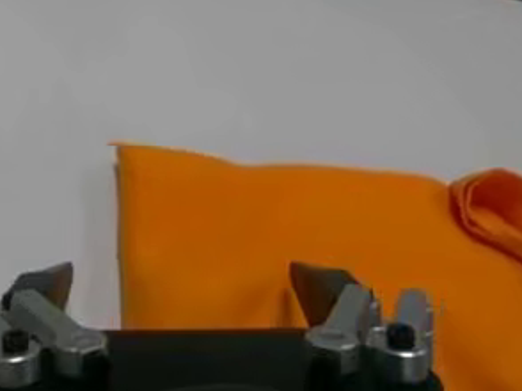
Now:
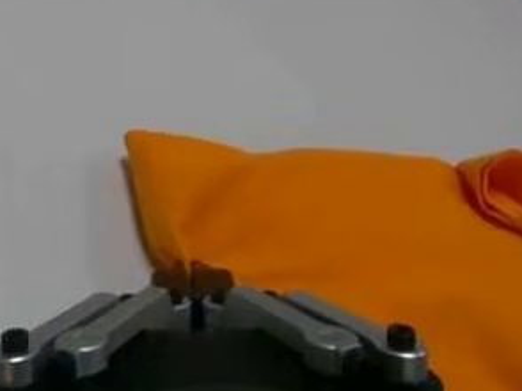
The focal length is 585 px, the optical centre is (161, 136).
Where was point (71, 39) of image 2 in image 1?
[73, 62]
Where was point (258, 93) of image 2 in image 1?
[253, 112]
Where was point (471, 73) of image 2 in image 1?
[473, 91]
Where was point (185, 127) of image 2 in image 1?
[179, 145]
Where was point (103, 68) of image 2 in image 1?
[103, 89]
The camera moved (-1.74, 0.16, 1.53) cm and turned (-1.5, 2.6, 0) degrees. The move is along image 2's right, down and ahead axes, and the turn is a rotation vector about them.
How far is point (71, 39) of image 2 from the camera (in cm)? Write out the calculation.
Same point in image 1: (73, 62)
Lens distortion: small
Without the rotation = (73, 62) rotated by (1.5, -2.6, 0) degrees = (45, 46)
Disparity in x = 45 - 71 = -26 px
Pixels from centre = 45 - 161 = -116 px
Depth = (focal length · move right - pixels from centre · move ahead) / disparity = (585 · (-1.74) - (-116) · 1.53) / (-26) = (-1017.9 - (-177.48)) / (-26) = -840.42 / (-26) = 32.3 cm
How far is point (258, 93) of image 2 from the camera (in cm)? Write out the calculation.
Same point in image 1: (253, 112)
Lens distortion: small
Without the rotation = (253, 112) rotated by (1.5, -2.6, 0) degrees = (226, 97)
Disparity in x = 226 - 258 = -32 px
Pixels from centre = 226 - 161 = 65 px
Depth = (focal length · move right - pixels from centre · move ahead) / disparity = (585 · (-1.74) - 65 · 1.53) / (-32) = (-1017.9 - 99.45) / (-32) = -1117.35 / (-32) = 34.9 cm
